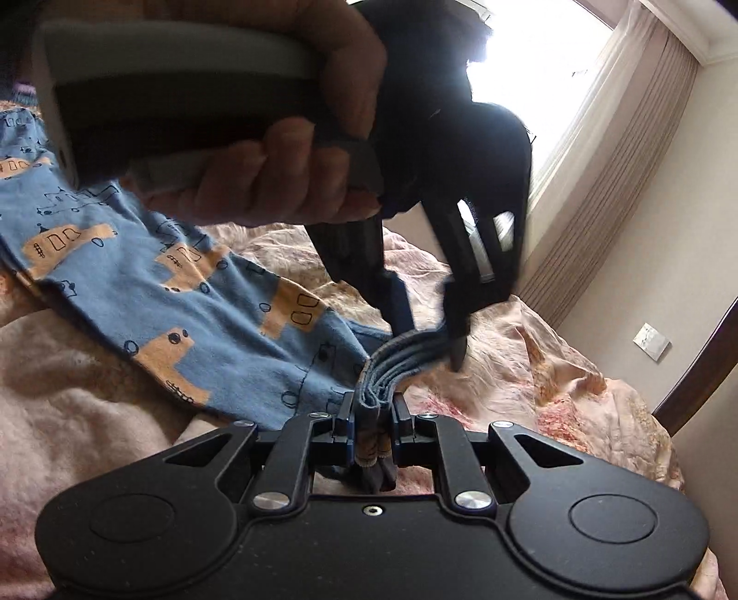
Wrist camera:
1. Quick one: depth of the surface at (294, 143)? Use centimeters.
roughly 8.1 centimeters
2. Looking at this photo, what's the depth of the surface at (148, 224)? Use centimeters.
roughly 24.5 centimeters
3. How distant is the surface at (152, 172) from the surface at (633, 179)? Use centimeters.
roughly 190.5 centimeters
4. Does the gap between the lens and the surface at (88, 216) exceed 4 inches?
yep
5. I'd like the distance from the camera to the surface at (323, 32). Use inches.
roughly 3.0 inches
